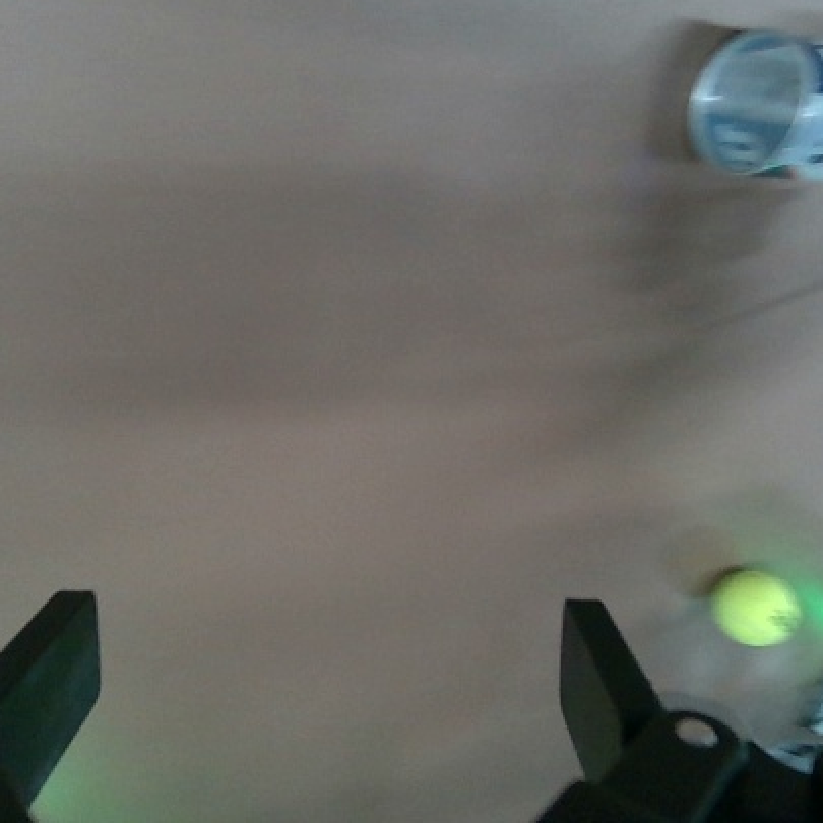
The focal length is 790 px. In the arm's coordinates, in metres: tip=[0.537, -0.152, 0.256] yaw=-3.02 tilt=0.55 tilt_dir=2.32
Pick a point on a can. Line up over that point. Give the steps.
Can: at (783, 102)
Going straight down, the gripper lands at: (172, 221)
Error right in the image ≈ 0.306 m
Error up in the image ≈ 0.040 m
Image right, in the arm's axes = (cos(yaw), sin(yaw)) = (cos(-3.02), sin(-3.02)) = (-0.993, -0.121)
Image up, in the arm's axes = (-sin(yaw), cos(yaw)) = (0.121, -0.993)
Move = error right · image right + error up · image up = 0.306 · (-0.993, -0.121) + 0.040 · (0.121, -0.993) = (-0.299, -0.077) m
Target = tip + move = (0.537, -0.152) + (-0.299, -0.077) = (0.238, -0.229) m
Distance to move = √((-0.299)² + (-0.077)²) = 0.309 m
Already lined up (within 0.02 m)? 0.309 ≥ 0.02, so no
